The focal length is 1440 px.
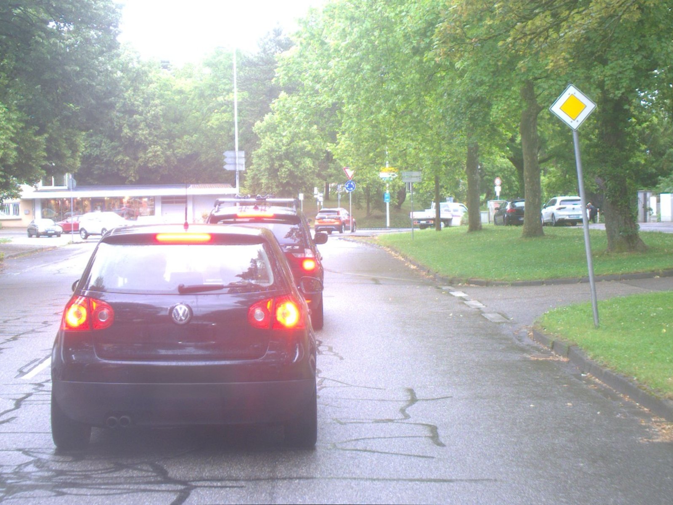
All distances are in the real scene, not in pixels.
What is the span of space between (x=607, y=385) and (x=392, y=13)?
105 feet

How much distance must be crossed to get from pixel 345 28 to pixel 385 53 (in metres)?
4.21

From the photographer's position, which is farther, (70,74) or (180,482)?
(70,74)

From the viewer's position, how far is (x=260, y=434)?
9224 mm

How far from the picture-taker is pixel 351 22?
46768mm

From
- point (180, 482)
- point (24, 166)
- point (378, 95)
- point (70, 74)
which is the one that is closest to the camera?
point (180, 482)

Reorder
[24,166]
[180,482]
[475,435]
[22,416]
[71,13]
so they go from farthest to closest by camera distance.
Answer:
[24,166]
[71,13]
[22,416]
[475,435]
[180,482]

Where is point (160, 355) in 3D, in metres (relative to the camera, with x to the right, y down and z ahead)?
(-1.07, 0.62, 8.76)

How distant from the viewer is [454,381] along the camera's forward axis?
13.9 m

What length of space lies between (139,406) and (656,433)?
4.10 m

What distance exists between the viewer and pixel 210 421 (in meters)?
8.72

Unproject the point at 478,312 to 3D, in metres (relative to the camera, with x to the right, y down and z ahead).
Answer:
(2.22, 0.93, 22.58)

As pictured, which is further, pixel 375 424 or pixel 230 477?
pixel 375 424

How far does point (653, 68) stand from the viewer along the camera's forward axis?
1126 inches

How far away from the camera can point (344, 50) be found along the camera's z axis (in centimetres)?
5090

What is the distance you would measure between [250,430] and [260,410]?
0.63ft

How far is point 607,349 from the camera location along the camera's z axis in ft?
49.4

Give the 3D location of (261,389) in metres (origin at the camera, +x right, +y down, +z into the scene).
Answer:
(-0.46, 0.83, 8.79)

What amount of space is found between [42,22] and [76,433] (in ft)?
103

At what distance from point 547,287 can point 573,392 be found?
16234 millimetres

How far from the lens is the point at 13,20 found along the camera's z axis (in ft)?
115

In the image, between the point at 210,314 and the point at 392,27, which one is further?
the point at 392,27

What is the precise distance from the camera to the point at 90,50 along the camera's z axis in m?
34.9
